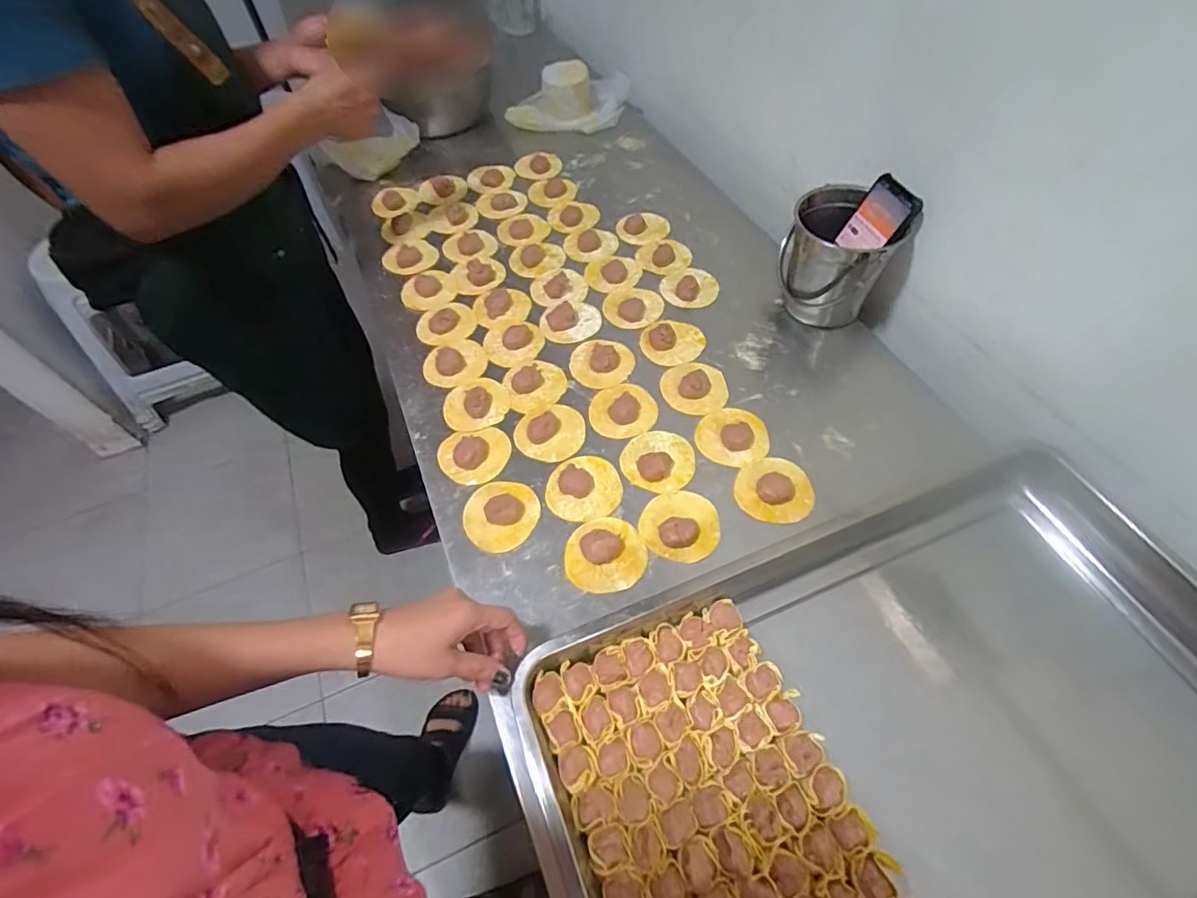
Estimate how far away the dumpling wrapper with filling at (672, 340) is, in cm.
72.3
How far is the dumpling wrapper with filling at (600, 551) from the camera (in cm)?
56.0
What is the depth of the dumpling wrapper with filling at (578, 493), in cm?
60.4
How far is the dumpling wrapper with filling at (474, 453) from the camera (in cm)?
63.6
